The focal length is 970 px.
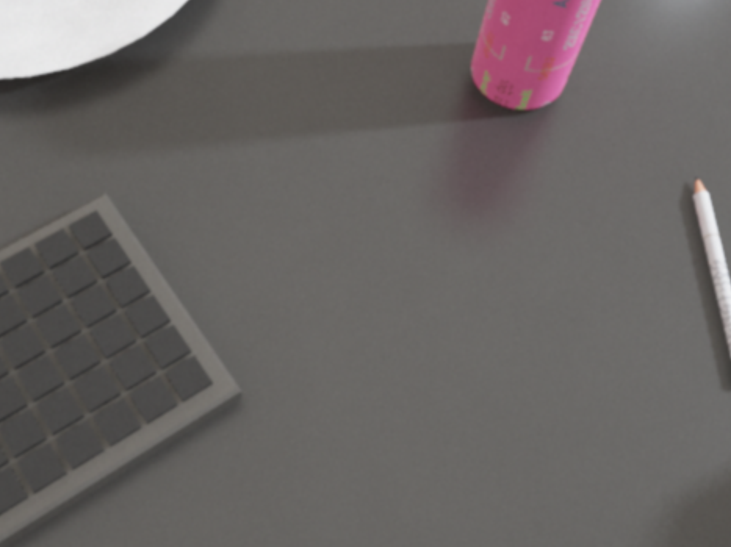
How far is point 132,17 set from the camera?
1.773 feet

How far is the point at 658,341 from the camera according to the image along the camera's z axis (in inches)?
19.32

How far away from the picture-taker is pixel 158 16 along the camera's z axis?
539 millimetres

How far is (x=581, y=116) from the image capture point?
55.1cm

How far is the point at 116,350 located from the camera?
1.463 feet

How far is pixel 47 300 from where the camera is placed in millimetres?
455

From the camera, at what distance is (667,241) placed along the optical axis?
1.698 feet

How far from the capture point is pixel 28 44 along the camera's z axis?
0.530 metres
